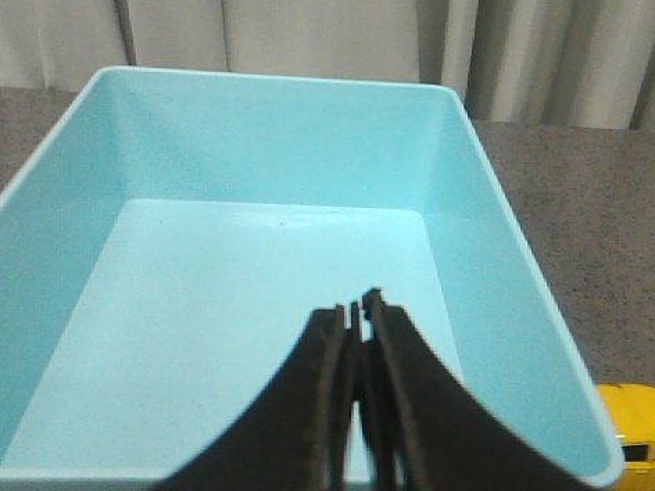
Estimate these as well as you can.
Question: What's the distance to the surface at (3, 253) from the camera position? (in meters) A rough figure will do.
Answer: 0.31m

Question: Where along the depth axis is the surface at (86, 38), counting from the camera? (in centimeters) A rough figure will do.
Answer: 62cm

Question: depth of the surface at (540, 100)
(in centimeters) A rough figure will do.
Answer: 69cm

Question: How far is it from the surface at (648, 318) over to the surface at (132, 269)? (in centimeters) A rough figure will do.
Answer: 33cm

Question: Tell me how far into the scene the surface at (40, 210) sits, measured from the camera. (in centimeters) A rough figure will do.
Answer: 35cm

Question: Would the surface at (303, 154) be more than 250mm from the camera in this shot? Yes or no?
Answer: Yes

